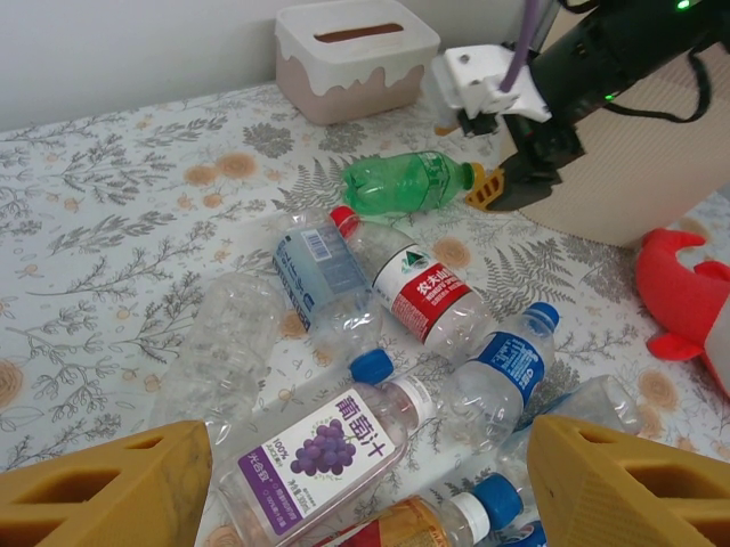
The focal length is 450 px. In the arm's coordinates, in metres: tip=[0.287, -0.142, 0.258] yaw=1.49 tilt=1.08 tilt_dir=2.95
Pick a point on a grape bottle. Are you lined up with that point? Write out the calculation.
Grape bottle: at (288, 483)
Spot straight below the gripper: below the image
Error right in the image ≈ -0.010 m
Error up in the image ≈ 0.032 m
Image right, in the arm's axes = (cos(yaw), sin(yaw)) = (cos(1.49), sin(1.49)) = (0.081, 0.997)
Image up, in the arm's axes = (-sin(yaw), cos(yaw)) = (-0.997, 0.081)
Move = error right × image right + error up × image up = -0.010 × (0.081, 0.997) + 0.032 × (-0.997, 0.081) = (-0.033, -0.007) m
New position = tip + move = (0.287, -0.142) + (-0.033, -0.007) = (0.254, -0.149) m
Length of the move = √((-0.033)² + (-0.007)²) = 0.034 m
Lined up (within 0.02 m)? 0.034 ≥ 0.02, so no
